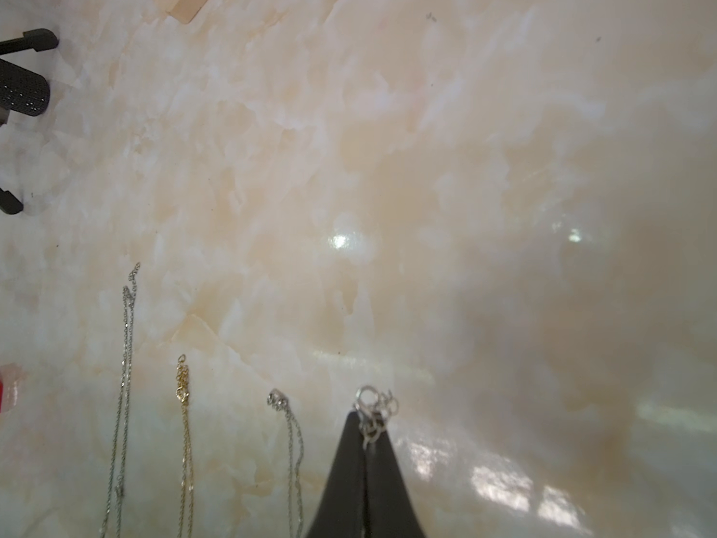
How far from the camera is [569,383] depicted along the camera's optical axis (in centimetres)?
10.6

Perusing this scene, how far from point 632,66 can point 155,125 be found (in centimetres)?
26.0

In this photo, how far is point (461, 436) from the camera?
12.3 centimetres

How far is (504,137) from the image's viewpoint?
4.44 inches

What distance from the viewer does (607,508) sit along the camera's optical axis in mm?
102

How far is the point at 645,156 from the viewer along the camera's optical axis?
94mm

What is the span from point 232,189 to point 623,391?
0.190 m

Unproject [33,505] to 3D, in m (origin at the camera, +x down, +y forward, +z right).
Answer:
(0.207, 0.322, -0.306)

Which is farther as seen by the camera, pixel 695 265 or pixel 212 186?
pixel 212 186

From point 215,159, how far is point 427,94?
0.130 meters

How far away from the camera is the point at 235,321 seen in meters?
0.182

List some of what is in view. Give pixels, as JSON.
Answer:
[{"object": "silver necklace", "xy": [375, 404]}]

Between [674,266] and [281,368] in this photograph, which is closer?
[674,266]

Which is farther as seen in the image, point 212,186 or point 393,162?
point 212,186

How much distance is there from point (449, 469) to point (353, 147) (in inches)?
5.06

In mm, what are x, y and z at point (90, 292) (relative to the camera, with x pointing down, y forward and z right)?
(17, 267, -218)

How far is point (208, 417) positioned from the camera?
19.5 cm

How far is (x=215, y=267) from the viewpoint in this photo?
191 millimetres
